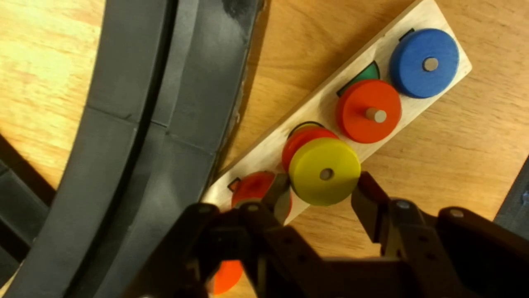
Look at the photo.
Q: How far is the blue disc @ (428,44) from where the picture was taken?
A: The blue disc @ (428,44) is at a depth of 16.5cm.
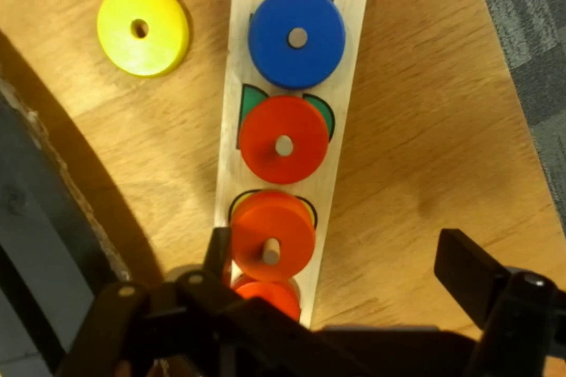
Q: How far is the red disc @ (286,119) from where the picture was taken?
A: The red disc @ (286,119) is at a depth of 15.6cm.
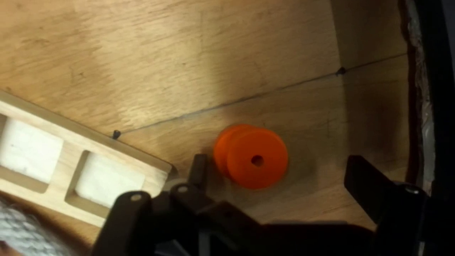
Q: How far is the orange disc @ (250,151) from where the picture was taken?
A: The orange disc @ (250,151) is at a depth of 14.9cm.
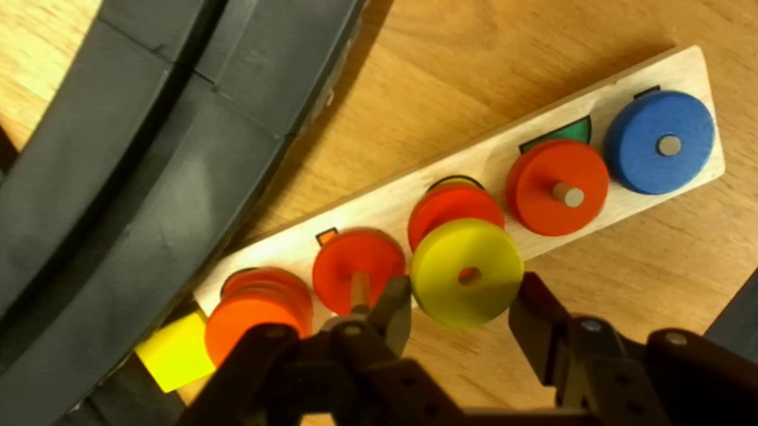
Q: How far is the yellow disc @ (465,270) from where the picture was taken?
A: The yellow disc @ (465,270) is at a depth of 15.7cm.
